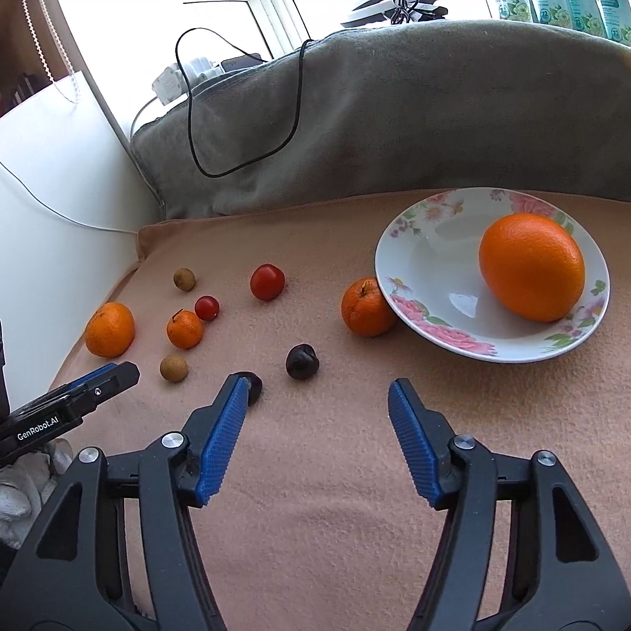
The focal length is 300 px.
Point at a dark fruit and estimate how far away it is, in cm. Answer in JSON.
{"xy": [301, 360], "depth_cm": 19.7}
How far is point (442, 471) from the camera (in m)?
0.065
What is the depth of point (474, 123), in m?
0.203
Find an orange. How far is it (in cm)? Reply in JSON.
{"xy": [365, 312], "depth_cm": 19.2}
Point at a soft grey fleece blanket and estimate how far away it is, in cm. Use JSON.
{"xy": [438, 104], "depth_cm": 20.1}
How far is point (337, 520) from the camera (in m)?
0.129
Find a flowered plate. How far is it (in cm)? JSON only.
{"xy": [427, 270], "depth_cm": 21.6}
